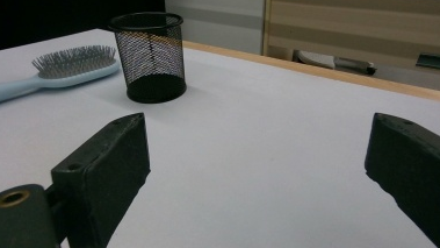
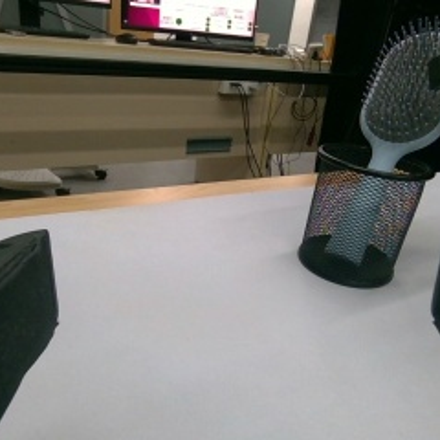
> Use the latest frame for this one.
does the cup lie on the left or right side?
right
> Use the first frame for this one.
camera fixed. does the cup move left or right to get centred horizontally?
right
